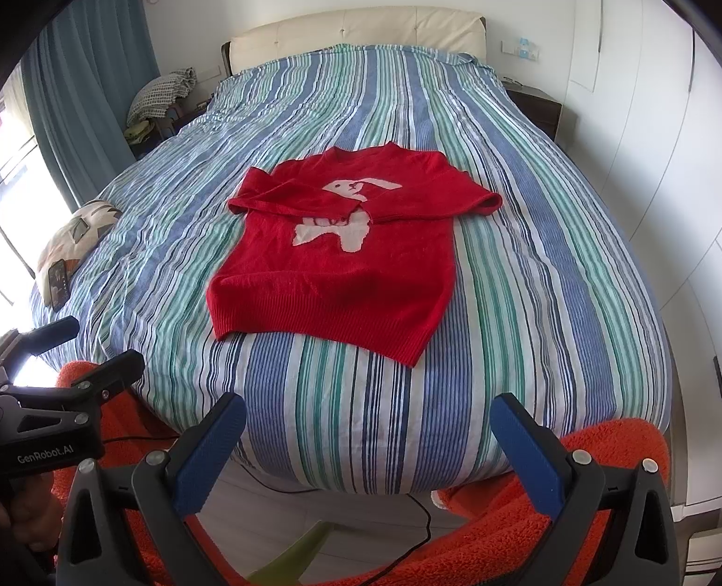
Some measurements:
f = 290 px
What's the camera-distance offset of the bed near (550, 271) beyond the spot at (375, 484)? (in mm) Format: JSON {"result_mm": 49}
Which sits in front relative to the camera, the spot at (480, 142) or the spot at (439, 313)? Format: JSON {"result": "spot at (439, 313)"}
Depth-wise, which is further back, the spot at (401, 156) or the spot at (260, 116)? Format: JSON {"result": "spot at (260, 116)"}
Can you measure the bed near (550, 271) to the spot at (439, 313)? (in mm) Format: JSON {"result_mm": 198}
